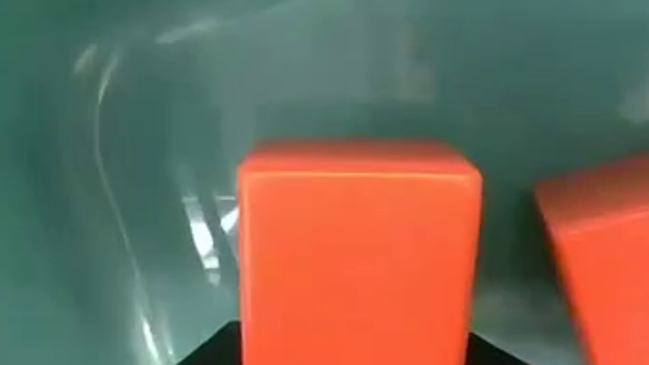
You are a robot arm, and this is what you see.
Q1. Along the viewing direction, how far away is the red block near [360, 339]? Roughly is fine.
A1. 8cm.

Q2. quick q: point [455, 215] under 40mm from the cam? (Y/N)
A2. N.

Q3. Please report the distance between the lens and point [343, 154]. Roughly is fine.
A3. 8cm.

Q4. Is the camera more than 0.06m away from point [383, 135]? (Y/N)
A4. Y.

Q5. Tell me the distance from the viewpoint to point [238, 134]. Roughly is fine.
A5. 12cm.

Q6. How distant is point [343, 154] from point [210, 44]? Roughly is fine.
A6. 5cm.

